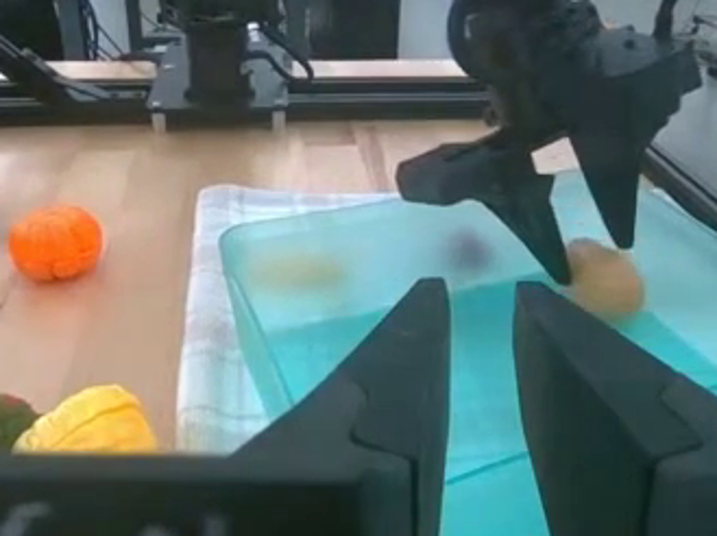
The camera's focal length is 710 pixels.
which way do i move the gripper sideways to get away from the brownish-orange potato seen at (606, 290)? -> left
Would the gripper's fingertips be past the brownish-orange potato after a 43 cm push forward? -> yes
